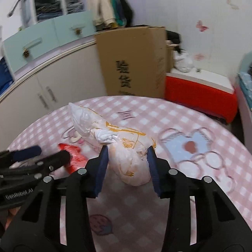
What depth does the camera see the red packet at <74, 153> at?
14.7 cm or so.
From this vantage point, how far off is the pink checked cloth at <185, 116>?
Roughly 18.4 cm from the viewpoint.
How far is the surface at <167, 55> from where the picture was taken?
Approximately 83.4 cm.
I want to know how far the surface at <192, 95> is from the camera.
The camera is 94.5 cm from the surface at <192, 95>.
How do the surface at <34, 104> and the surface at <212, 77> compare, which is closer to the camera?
The nearer one is the surface at <34, 104>.
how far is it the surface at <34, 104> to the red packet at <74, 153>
It comes to 63.6 cm.
